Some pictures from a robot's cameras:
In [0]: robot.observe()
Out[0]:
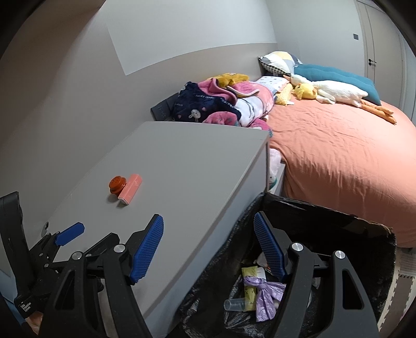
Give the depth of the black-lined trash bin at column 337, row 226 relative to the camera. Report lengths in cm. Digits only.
25.2
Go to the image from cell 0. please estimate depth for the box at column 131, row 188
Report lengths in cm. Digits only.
29.3
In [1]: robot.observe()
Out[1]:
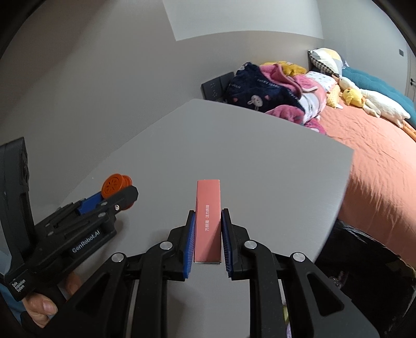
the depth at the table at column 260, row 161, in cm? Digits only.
25.5
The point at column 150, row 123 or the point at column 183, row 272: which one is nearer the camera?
point at column 183, row 272
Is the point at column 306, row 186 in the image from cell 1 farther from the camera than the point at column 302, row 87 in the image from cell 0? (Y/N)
N
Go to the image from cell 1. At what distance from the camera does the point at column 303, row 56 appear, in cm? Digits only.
94.4
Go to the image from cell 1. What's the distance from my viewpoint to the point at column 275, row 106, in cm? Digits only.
44.3
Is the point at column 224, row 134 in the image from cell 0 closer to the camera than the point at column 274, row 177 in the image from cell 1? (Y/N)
N
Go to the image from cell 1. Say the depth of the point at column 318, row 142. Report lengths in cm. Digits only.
25.0
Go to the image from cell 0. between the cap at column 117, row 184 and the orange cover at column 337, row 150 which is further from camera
orange cover
